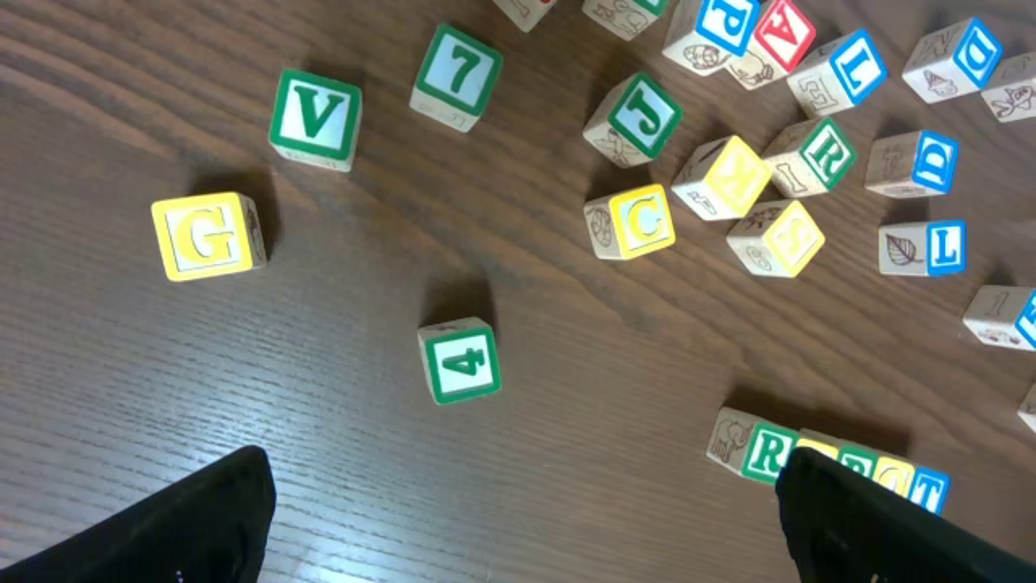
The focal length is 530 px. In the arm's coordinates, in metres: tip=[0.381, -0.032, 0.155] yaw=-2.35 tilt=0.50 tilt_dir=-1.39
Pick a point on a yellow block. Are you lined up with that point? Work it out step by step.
Yellow block: at (641, 217)
Where the gripper would land: (422, 354)
Gap right in the image ≈ 0.101 m
Gap up in the image ≈ 0.062 m
Image right, in the arm's axes = (cos(yaw), sin(yaw)) = (cos(-2.35), sin(-2.35)) = (-0.703, -0.711)
Image up, in the arm's axes = (-sin(yaw), cos(yaw)) = (0.711, -0.703)
Move = gap right · image right + gap up · image up = 0.101 · (-0.703, -0.711) + 0.062 · (0.711, -0.703) = (-0.027, -0.115) m
New position = tip + move = (0.381, -0.032) + (-0.027, -0.115) = (0.354, -0.147) m
Distance to move = √((-0.027)² + (-0.115)²) = 0.118 m
Lined up (within 0.02 m)? 0.118 ≥ 0.02, so no
